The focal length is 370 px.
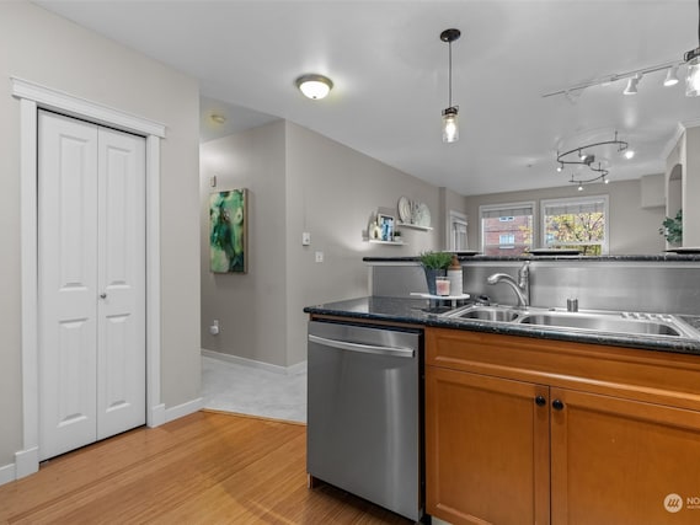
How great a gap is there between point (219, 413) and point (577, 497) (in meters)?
2.35

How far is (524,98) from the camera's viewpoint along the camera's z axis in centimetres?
312

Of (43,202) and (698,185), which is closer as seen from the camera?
(43,202)

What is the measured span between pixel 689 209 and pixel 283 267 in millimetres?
4100

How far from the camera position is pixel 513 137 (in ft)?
13.5

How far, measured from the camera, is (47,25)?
2.08 metres

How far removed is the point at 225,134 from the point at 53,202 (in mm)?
2261

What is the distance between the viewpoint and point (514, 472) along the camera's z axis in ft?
4.20

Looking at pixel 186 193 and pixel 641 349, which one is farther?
pixel 186 193

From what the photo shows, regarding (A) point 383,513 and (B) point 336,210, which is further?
(B) point 336,210

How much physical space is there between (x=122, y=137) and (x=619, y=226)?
24.4 feet

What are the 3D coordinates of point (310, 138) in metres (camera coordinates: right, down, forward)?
(-0.41, -1.32, 3.92)

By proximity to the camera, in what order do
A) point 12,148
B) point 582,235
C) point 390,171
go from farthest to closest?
point 582,235 > point 390,171 > point 12,148

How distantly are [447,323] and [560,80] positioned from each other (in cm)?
248

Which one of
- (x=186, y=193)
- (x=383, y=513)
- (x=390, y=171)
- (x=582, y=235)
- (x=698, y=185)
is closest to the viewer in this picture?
(x=383, y=513)

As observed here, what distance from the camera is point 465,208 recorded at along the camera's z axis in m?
7.90

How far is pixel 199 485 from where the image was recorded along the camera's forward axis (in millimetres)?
1877

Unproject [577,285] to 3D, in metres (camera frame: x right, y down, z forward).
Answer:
(1.13, 0.12, 1.78)

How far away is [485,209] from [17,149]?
24.3ft

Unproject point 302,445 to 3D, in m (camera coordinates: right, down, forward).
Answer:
(-0.29, 1.12, 2.25)

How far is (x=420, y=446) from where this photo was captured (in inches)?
58.0

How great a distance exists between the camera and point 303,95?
10.2ft

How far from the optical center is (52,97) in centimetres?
209
